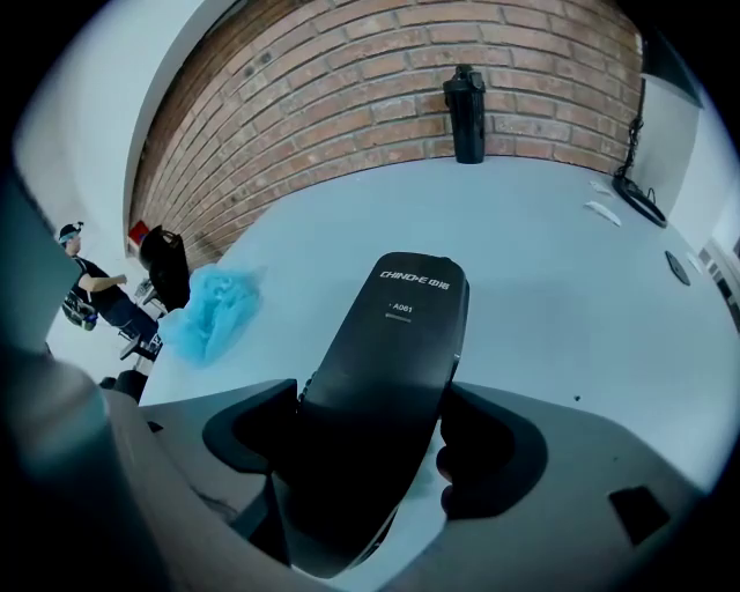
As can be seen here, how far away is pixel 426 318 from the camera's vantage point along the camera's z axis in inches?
3.81

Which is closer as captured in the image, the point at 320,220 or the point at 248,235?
the point at 320,220

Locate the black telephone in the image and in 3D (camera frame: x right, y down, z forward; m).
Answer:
[399, 347], at (0.016, 0.029, 0.091)

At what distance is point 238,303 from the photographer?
187mm

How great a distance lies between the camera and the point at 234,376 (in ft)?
0.481

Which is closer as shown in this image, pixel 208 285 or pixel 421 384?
pixel 421 384

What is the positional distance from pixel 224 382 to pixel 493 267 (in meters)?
0.298

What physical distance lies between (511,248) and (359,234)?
0.186 m

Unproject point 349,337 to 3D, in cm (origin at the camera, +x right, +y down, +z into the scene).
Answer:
(-1.2, 2.4, 9.8)

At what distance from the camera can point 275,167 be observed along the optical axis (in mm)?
473

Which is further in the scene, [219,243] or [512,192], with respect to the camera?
[219,243]

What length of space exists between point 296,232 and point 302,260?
0.105m

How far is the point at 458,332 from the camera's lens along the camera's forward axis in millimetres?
94

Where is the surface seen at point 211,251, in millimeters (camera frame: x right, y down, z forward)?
(-1128, -307, 957)

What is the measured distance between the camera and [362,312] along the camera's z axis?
10.3 cm

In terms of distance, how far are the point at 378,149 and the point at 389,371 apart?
0.539 m

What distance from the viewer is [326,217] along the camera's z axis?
0.988ft

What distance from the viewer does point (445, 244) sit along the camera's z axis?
0.577 feet
